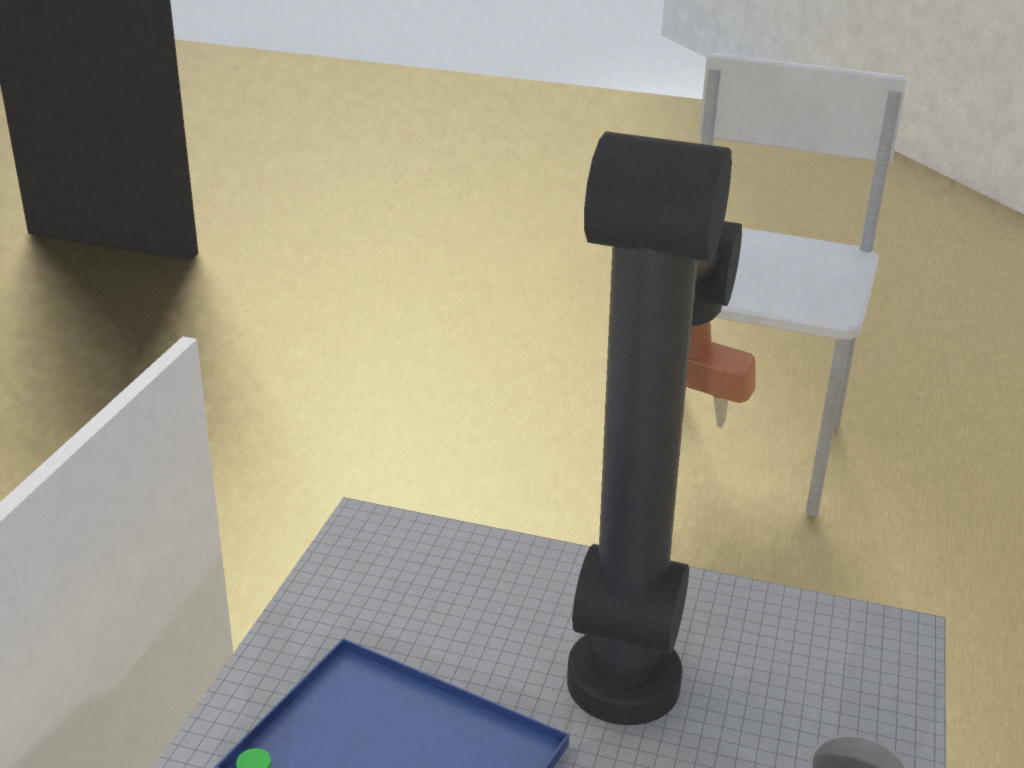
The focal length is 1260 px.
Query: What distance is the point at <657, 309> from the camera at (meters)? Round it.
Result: About 1.0 m from the camera.
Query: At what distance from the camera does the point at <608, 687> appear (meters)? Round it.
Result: It's roughly 1.3 m from the lens.
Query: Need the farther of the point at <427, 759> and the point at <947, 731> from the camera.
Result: the point at <947, 731>
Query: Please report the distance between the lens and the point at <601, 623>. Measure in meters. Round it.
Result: 1.3 m or so.
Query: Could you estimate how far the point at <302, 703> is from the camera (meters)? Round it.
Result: 1.3 m or so.
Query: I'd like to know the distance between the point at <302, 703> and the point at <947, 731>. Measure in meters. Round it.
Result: Looks like 1.3 m.
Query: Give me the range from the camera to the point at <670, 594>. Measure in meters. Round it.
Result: About 1.2 m.
